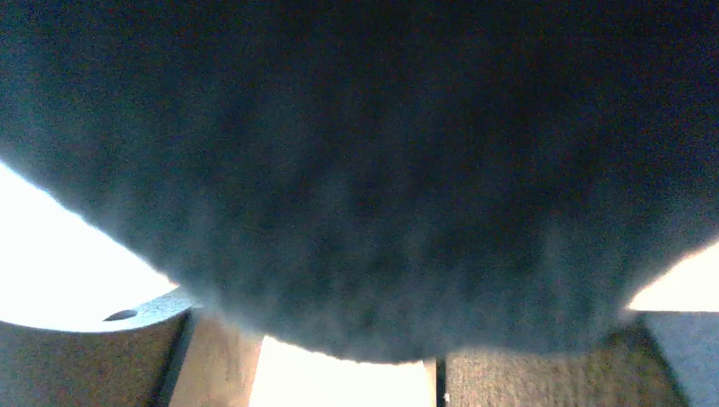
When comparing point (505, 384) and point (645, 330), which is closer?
point (645, 330)

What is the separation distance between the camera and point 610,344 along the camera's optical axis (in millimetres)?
37

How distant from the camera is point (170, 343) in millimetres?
65

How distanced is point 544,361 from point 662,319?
1.8cm

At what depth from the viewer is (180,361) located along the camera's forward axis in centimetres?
6.9

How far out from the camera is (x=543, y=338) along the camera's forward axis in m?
0.045

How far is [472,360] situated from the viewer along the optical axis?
0.069m

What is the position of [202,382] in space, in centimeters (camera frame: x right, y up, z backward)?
(-3.4, -3.9, -7.9)

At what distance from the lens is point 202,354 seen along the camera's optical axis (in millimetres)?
78

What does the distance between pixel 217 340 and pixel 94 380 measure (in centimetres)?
3.7

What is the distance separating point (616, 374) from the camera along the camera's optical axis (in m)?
0.036

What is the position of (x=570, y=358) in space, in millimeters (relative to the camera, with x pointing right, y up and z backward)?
(26, -19, -43)

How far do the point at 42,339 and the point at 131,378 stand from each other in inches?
0.73

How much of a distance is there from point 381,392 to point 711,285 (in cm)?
15.1

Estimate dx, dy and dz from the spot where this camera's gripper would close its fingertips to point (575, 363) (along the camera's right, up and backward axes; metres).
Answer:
(0.032, 0.000, 0.107)

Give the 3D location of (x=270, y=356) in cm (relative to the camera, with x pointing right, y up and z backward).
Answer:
(-4.3, -7.9, -18.4)

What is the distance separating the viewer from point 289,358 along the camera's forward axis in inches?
7.21

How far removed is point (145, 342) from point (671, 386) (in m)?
0.067

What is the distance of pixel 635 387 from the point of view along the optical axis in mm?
34

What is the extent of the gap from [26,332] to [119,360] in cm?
1.4

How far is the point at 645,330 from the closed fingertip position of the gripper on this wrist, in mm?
121
